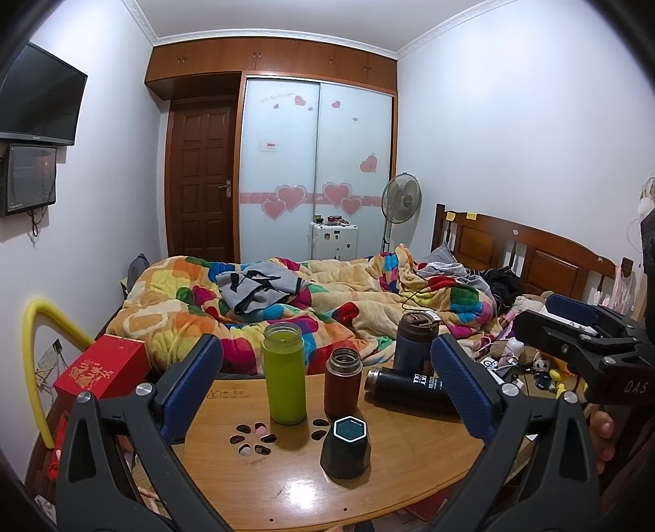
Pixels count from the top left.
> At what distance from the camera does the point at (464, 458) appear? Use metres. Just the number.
0.273
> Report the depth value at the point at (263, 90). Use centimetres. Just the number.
187.6
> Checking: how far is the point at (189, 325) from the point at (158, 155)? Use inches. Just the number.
103.8
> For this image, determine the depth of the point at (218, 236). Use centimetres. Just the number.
270.7
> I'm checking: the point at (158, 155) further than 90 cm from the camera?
yes
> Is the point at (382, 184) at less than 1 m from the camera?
no
